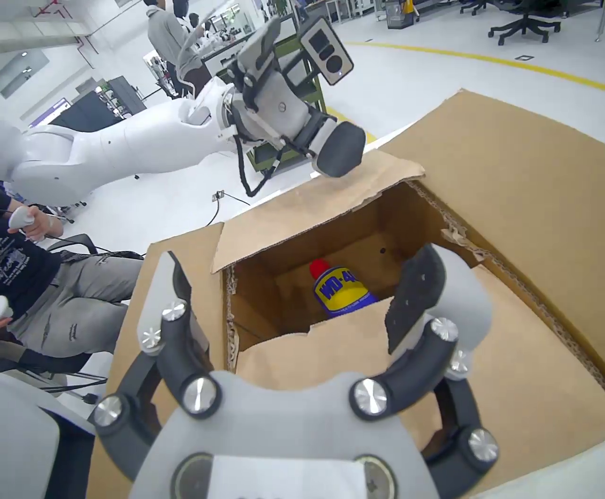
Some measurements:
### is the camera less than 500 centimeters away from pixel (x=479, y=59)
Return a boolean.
true

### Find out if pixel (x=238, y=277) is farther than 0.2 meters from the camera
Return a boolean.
true

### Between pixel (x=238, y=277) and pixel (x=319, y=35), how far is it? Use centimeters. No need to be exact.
approximately 28 centimeters

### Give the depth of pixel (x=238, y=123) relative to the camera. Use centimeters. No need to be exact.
approximately 25 centimeters

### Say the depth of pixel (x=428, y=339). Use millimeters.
approximately 62 millimeters

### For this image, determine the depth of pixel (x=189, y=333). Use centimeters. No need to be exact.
approximately 8 centimeters

